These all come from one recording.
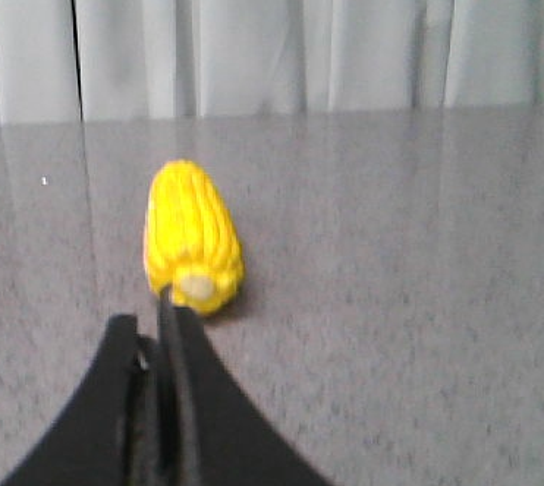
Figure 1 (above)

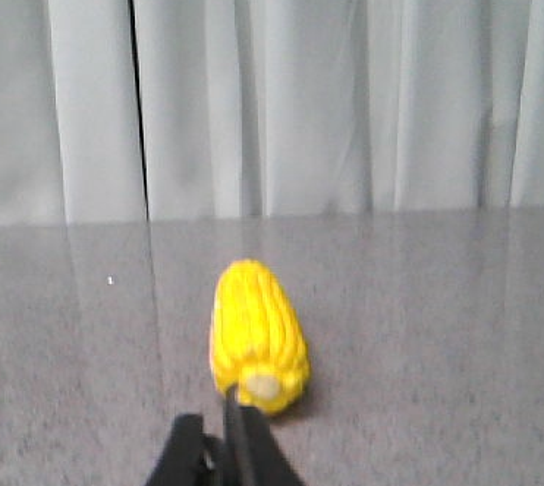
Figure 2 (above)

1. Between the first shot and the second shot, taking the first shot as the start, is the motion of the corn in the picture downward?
Yes.
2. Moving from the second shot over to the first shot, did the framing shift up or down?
Down.
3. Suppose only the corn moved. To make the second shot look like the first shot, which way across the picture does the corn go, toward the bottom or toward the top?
Toward the top.
